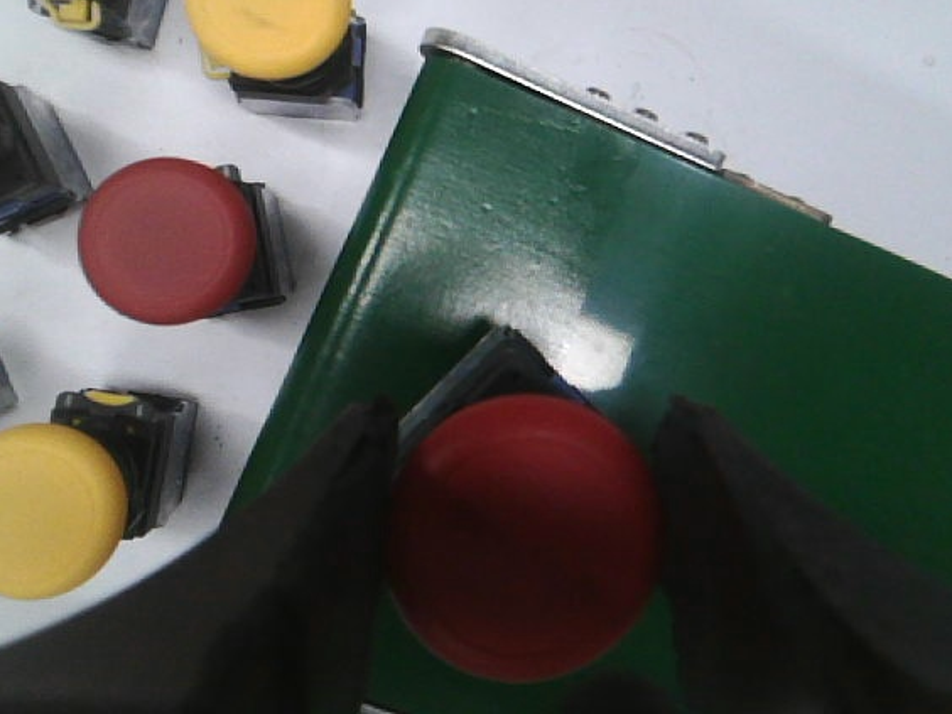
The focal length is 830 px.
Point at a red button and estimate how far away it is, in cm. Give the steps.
Pixel: (167, 228)
Opposite edges: (167, 159), (167, 323)
Apparent size = 323 - 159 = 164 px
Actual size ≈ 3.7 cm
Distance from the camera = focal length * actual size / apparent size = 830 * 3.7 / 164 = 18.7 cm
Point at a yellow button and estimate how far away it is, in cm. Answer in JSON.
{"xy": [269, 4], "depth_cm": 19.3}
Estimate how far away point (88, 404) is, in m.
0.222
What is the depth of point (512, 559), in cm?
11.4
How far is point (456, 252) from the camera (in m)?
0.201
